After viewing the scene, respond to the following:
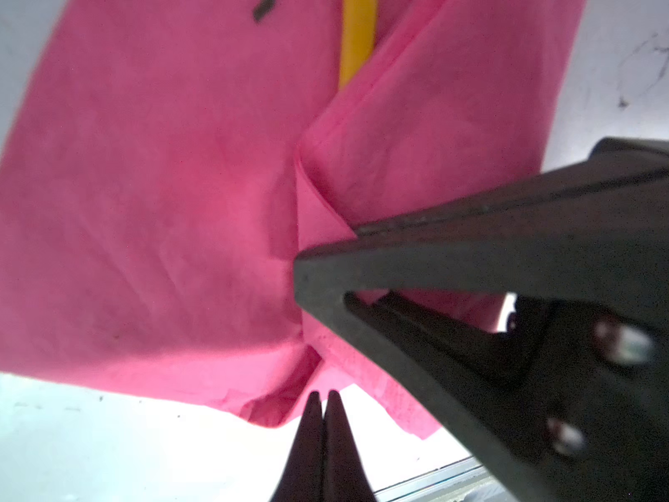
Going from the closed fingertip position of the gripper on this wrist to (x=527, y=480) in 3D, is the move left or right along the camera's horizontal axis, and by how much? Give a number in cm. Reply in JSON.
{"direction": "right", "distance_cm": 4.3}

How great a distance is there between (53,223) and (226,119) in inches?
1.77

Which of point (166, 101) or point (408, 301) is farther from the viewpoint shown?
point (408, 301)

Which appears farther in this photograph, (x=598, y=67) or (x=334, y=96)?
(x=598, y=67)

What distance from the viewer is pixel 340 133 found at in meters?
0.07

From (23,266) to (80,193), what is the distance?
0.074 feet

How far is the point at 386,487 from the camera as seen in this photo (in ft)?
0.72

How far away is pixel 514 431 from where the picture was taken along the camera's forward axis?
0.06 m

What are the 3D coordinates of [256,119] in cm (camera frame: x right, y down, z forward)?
(-1.9, -2.9, 6.6)

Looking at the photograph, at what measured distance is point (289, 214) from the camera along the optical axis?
0.08 m

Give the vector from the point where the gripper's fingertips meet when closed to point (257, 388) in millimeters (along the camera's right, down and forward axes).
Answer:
(-27, 2, 19)

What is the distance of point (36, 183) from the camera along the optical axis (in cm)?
5.8

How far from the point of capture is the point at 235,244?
81mm

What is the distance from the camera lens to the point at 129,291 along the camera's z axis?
0.08 m

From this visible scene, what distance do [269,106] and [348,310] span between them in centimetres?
5.0

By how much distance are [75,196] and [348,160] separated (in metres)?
0.06

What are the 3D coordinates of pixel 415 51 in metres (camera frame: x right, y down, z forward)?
(0.019, -0.044, 0.067)

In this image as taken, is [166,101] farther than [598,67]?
No

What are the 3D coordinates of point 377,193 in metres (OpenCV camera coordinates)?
(0.012, -0.015, 0.078)

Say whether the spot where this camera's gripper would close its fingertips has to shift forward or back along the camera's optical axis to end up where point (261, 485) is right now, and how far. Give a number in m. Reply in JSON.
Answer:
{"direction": "forward", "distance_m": 0.063}

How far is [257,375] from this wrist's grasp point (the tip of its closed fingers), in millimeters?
30

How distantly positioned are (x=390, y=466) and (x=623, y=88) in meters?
0.23

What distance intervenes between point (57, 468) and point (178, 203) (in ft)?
0.37

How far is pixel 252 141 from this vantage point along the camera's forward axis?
0.224 feet

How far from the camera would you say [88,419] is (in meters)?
0.10
